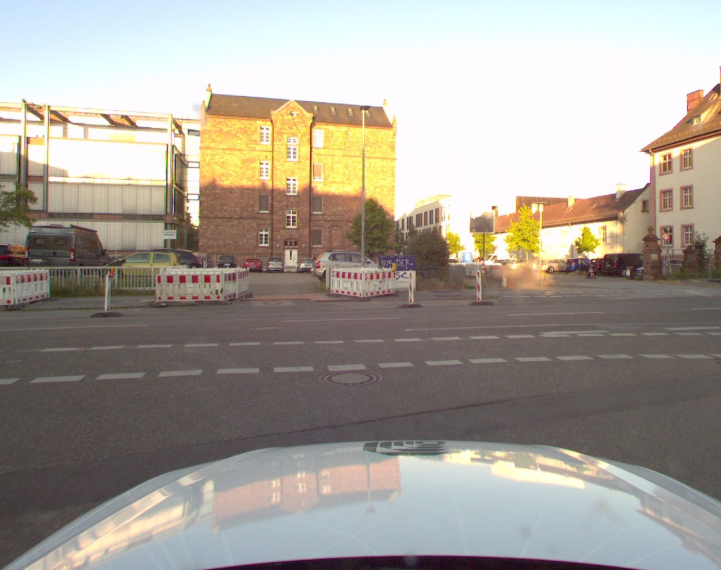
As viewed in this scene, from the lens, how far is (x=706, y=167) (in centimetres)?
3904

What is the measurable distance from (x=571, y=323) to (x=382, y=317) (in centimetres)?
448

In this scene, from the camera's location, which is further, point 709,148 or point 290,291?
point 709,148

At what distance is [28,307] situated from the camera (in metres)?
16.9

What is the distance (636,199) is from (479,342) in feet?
160

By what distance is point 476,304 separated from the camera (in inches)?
676

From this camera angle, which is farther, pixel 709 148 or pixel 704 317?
pixel 709 148

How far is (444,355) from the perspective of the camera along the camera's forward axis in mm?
7396

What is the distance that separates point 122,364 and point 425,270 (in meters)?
19.6

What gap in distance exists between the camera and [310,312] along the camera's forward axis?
15.3m

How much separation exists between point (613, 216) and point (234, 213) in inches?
1607

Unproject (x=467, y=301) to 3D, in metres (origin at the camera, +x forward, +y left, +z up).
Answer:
(18.75, -4.05, -0.60)

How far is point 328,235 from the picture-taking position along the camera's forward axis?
59162mm

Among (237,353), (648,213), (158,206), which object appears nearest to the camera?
(237,353)

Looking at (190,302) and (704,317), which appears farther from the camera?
(190,302)

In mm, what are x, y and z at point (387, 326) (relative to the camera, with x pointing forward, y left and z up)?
(10877, -594, -848)

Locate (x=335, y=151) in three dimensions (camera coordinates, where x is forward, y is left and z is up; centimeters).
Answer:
(5881, 290, 1556)

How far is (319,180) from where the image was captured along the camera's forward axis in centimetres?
5888

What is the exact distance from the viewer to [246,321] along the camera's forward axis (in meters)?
12.4

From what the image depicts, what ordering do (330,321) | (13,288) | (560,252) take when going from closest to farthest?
(330,321) → (13,288) → (560,252)

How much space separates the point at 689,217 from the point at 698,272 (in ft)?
34.0

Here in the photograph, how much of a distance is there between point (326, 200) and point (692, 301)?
46.0 metres

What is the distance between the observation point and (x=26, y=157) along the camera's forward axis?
53699 millimetres
